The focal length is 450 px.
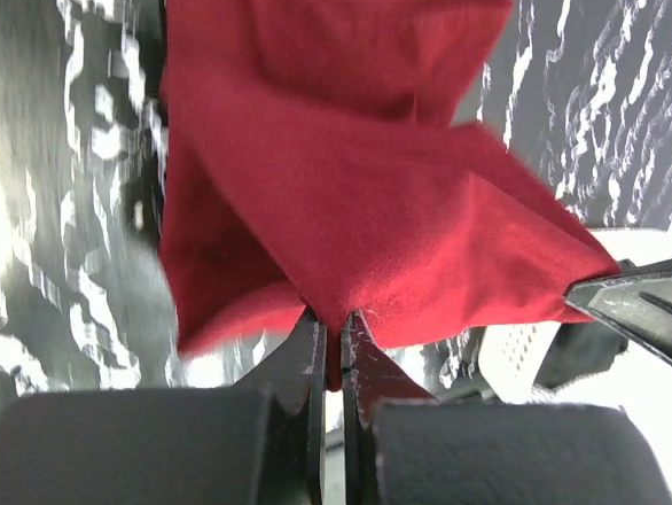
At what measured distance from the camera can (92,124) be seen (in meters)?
0.25

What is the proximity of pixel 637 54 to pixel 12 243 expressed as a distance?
55.1cm

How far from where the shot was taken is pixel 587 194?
0.50 metres

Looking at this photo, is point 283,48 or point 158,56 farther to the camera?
point 283,48

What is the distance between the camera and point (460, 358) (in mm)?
531

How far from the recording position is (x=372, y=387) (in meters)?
0.08

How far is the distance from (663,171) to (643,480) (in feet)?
2.20

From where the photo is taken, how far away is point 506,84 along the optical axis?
0.38 m

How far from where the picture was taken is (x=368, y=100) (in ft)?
1.03

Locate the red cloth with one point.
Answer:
[352, 181]

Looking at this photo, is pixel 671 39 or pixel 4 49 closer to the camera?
pixel 4 49

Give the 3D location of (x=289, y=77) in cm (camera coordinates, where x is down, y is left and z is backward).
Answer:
(-11.3, 3.0, -28.8)

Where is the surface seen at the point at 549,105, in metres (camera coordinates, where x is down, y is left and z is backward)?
(-0.137, -0.199, -0.410)

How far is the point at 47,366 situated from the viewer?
30.1 centimetres

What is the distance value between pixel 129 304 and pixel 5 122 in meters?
0.13

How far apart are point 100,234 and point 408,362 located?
33.3 cm

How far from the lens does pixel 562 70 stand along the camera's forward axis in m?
0.40

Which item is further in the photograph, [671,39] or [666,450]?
[666,450]
